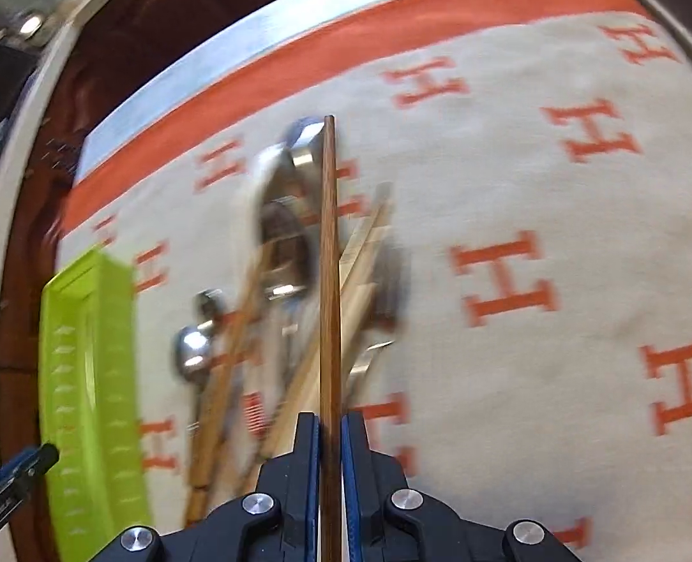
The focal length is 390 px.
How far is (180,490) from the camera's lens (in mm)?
245

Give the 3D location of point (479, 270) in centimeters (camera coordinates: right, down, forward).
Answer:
(7.0, -0.7, 19.9)

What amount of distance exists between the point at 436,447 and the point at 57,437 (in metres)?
0.348

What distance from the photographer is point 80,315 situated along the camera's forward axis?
1.154ft

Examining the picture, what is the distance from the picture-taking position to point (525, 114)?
0.209 metres

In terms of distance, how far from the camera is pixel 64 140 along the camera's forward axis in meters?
0.589

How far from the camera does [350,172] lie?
0.252 metres

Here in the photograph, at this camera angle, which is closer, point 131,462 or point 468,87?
point 468,87

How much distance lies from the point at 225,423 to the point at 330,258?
15.9 centimetres

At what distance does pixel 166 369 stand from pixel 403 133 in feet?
0.809

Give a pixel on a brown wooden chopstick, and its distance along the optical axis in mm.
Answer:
[329, 275], 141 mm

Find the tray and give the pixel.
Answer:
[92,403]

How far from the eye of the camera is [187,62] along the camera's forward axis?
1.392ft

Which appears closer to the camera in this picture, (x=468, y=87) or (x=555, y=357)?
(x=555, y=357)

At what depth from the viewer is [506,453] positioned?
0.547 ft

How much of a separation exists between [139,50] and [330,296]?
101.6 centimetres

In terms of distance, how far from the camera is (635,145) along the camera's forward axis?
6.87 inches

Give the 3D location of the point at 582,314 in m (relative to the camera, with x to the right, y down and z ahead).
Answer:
(0.118, 0.013, 0.169)

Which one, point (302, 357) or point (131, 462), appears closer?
point (302, 357)
